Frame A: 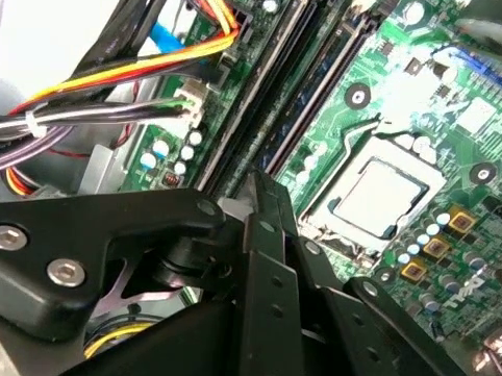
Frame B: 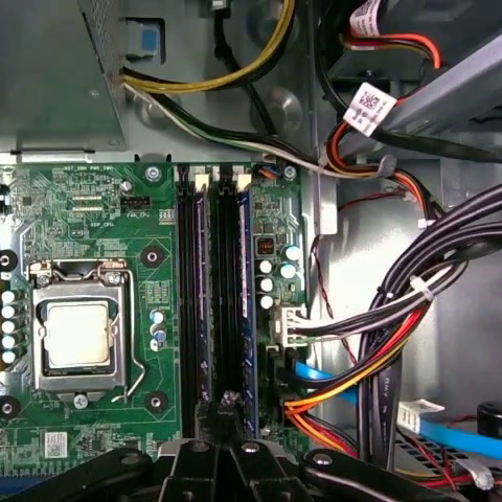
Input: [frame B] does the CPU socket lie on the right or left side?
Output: left
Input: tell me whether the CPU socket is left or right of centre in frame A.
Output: right
